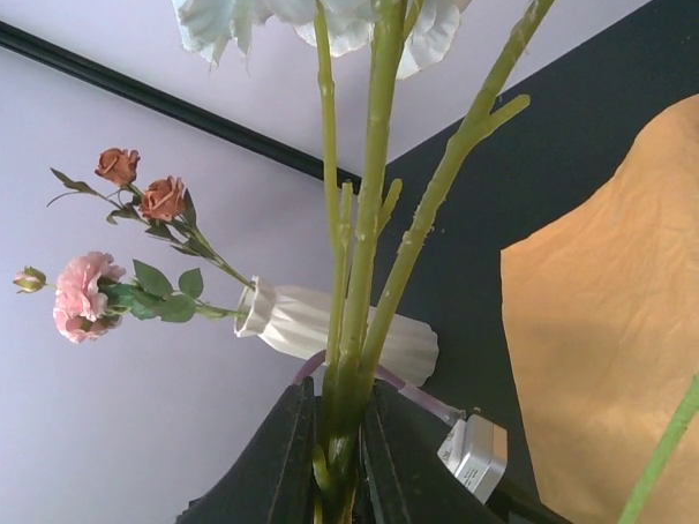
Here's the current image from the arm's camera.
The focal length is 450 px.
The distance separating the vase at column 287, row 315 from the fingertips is 39.2 cm.
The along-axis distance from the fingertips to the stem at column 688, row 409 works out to 14.9 cm.
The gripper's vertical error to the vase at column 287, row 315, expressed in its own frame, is 20.4 cm down.
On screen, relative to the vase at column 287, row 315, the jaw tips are lower.
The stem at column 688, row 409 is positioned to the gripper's right.
